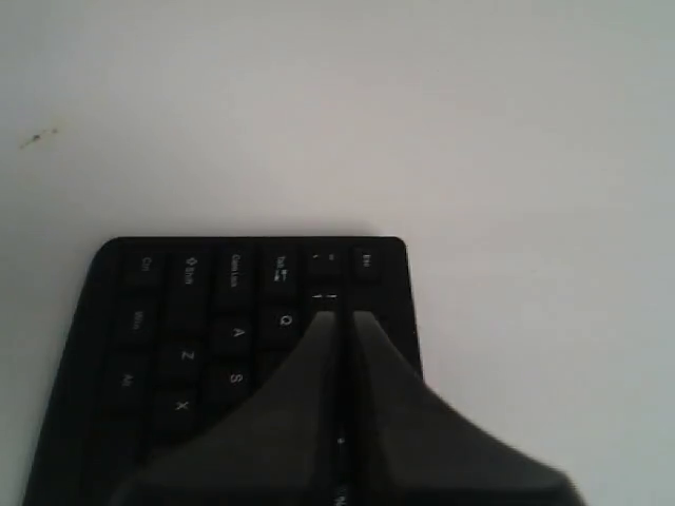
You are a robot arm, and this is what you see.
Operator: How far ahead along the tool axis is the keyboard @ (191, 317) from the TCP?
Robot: The axial distance from the jaws to the keyboard @ (191, 317) is 0.086m.
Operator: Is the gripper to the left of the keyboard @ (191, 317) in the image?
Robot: nope
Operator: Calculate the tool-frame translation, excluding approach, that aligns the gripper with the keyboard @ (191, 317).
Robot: In the gripper frame, pointing the fingers straight at the keyboard @ (191, 317) calls for a shift of 0.060m to the left and 0.033m down.
